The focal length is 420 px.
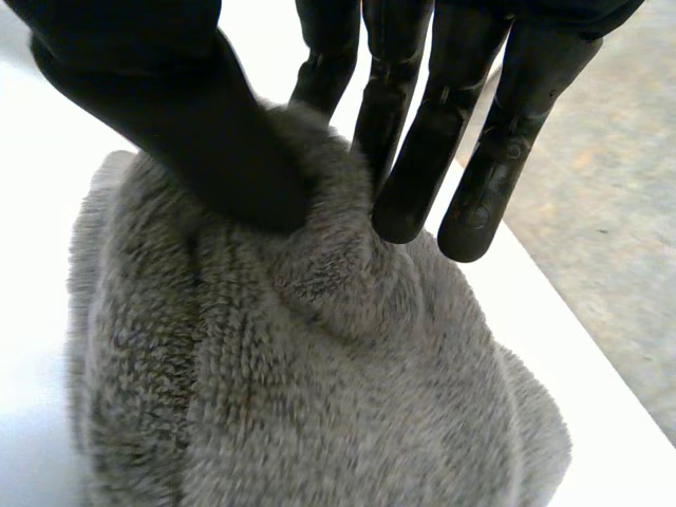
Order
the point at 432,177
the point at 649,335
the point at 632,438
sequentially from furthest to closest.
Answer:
the point at 649,335 → the point at 632,438 → the point at 432,177

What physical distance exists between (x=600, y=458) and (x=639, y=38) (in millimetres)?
580

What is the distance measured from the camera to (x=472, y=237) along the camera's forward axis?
0.118 meters

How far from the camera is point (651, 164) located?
54.2 centimetres

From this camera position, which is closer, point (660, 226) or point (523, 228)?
point (660, 226)

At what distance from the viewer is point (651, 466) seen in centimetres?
38.4

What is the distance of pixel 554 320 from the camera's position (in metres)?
0.500

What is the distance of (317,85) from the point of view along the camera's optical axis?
14.5 cm

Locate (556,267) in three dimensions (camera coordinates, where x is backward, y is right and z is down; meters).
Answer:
(-0.607, 0.326, 0.026)

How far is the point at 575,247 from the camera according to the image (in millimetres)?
594

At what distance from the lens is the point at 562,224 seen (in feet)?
2.017

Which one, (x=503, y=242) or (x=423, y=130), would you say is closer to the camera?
(x=423, y=130)

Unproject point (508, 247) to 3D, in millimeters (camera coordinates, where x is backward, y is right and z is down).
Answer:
(-595, 250, -3)

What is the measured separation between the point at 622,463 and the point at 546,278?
0.996 ft

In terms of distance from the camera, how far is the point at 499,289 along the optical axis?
455mm

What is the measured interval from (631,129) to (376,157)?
60.0 centimetres

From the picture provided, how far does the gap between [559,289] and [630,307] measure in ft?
0.295
